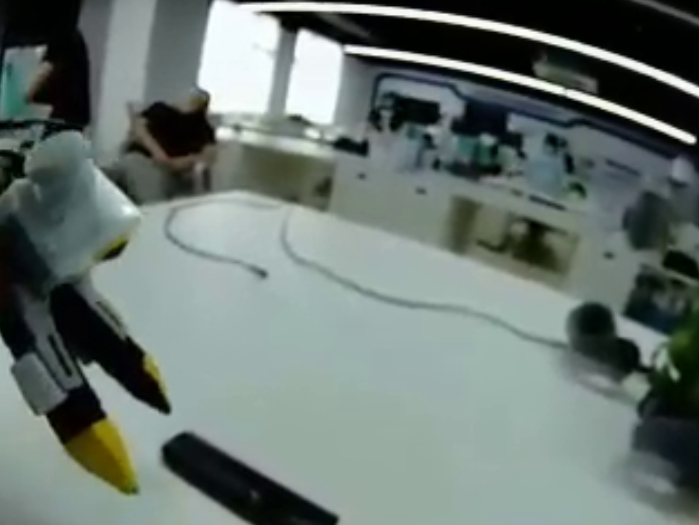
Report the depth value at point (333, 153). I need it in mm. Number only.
3228

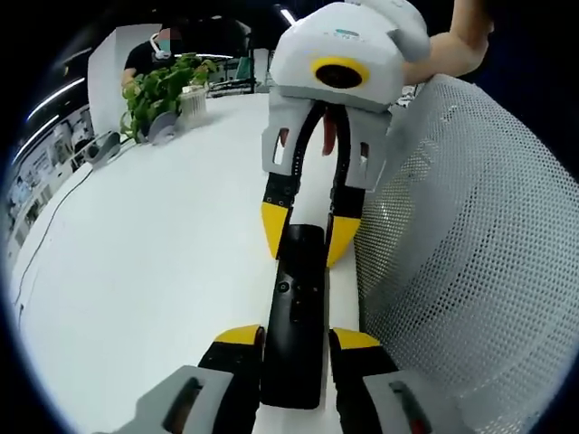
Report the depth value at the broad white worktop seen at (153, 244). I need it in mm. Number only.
164

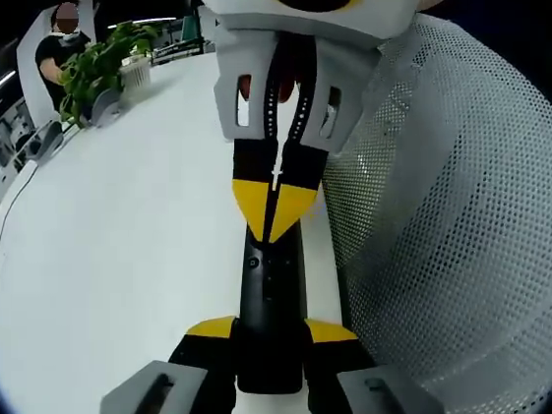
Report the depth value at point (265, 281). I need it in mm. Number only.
125

